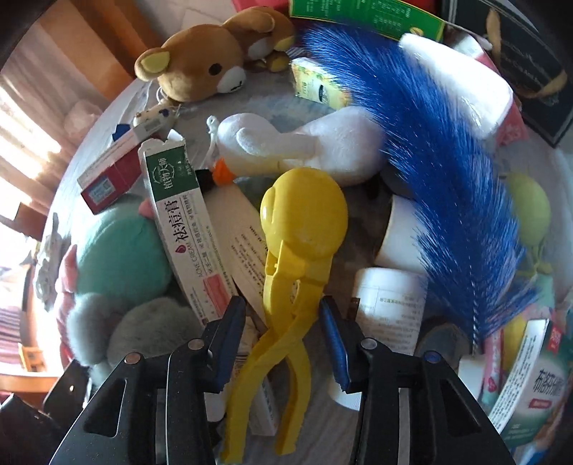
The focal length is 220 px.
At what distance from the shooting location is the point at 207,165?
152mm

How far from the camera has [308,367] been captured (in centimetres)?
11.1

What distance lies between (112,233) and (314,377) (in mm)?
167

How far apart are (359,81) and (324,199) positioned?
0.099 meters

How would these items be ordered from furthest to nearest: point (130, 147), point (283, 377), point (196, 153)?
point (196, 153)
point (130, 147)
point (283, 377)

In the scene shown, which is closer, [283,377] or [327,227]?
[327,227]

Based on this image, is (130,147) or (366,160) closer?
(366,160)

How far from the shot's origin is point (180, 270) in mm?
121

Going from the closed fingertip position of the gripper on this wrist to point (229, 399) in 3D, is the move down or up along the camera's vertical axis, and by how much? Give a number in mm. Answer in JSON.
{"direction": "down", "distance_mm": 48}

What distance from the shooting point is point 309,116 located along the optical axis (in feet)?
0.638

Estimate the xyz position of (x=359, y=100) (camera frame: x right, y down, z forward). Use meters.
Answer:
(0.054, -0.101, 0.125)

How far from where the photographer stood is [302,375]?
0.109 m

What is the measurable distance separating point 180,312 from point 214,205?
0.250ft

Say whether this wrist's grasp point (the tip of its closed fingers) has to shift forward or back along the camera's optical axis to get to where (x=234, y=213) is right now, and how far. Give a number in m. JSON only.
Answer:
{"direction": "forward", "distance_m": 0.019}

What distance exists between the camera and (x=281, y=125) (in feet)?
0.650

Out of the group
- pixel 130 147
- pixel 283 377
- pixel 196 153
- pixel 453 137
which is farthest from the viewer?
pixel 196 153

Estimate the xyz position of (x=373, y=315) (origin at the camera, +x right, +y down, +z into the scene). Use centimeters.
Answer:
(4.5, 3.6, 9.9)

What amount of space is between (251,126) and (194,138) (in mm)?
133

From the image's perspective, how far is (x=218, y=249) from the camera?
5.17 inches

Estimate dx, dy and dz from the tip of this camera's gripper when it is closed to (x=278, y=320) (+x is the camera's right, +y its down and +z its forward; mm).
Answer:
(-3, 2, -23)

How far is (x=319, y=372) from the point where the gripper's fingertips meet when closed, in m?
0.056

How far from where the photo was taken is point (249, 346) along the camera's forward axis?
0.385 ft

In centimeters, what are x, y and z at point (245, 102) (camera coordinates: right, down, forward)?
(-4.4, -17.0, 22.3)

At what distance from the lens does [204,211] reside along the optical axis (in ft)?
0.416

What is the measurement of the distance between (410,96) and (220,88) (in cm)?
20.6

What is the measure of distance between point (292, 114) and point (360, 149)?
0.122 metres

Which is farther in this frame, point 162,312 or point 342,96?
point 342,96
